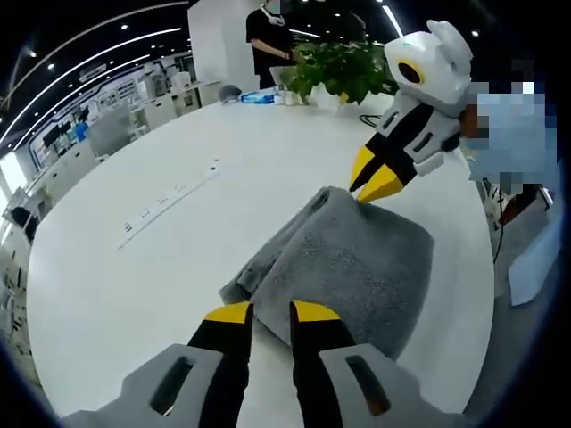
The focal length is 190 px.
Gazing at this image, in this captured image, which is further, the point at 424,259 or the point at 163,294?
the point at 163,294

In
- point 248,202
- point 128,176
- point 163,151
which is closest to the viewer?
point 248,202

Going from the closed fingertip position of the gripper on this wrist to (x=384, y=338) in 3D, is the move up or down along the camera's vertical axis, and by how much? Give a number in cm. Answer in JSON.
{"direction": "down", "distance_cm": 4.5}

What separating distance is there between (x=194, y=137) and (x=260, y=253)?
18.87 inches

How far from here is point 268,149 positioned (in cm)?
39.9

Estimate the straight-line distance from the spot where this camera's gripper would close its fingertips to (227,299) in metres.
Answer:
0.05

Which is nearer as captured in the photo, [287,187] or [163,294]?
[163,294]

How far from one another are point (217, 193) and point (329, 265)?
0.22 meters

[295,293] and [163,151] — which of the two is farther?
[163,151]

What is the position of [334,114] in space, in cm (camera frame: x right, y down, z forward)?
(19.4, -37.2, 59.1)

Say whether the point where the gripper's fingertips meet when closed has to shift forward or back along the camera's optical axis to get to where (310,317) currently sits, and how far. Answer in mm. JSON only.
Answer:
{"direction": "back", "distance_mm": 39}

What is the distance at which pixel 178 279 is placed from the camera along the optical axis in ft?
0.64

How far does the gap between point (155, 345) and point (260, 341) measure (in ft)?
0.39

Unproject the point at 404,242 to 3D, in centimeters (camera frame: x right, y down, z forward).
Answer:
(12.5, 2.5, 16.0)

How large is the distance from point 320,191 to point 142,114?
8.578ft

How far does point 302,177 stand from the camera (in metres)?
0.32

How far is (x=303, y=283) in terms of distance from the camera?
151 mm

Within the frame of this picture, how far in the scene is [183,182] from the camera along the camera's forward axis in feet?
1.09

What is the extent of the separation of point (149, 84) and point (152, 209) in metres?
3.58

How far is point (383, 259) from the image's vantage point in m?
0.15

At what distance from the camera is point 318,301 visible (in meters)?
0.14

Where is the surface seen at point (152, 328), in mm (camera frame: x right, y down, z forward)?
(-144, 125, 150)

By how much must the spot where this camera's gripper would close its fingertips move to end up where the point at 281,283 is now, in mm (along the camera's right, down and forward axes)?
(4, 5, 29)

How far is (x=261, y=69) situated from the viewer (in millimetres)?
1255

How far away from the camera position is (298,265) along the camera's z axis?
16.0 cm

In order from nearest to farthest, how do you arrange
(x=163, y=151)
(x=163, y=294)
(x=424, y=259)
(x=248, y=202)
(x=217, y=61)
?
(x=424, y=259)
(x=163, y=294)
(x=248, y=202)
(x=163, y=151)
(x=217, y=61)

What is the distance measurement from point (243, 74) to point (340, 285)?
340.7 cm
